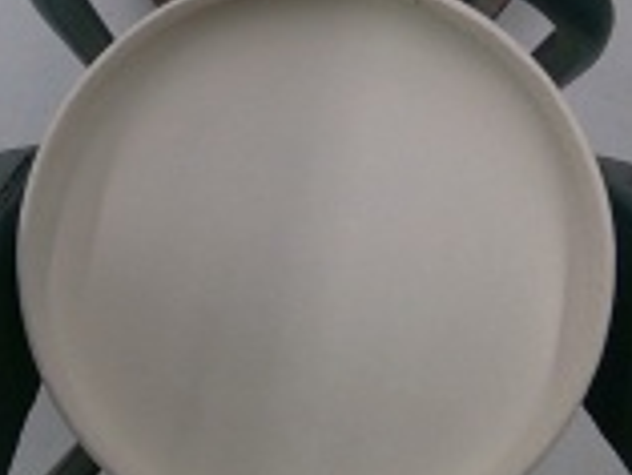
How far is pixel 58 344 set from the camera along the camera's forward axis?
7.9cm

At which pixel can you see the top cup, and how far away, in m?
(316,219), 0.081 m

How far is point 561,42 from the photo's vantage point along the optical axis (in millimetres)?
102

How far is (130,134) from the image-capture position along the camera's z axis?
8.0 cm

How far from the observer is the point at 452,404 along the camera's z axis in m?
0.080

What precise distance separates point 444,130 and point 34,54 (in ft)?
0.544

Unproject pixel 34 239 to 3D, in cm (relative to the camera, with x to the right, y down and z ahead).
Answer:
(-2.6, 0.0, 7.9)

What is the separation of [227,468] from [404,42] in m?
0.042

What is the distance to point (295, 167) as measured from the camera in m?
0.081

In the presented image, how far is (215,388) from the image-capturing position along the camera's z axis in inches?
3.14

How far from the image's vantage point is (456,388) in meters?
0.080

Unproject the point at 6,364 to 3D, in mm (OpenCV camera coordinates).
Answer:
(-31, 12, 84)

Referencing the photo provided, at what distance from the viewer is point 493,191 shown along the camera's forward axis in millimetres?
81

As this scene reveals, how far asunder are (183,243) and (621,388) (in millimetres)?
48

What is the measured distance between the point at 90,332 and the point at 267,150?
23mm
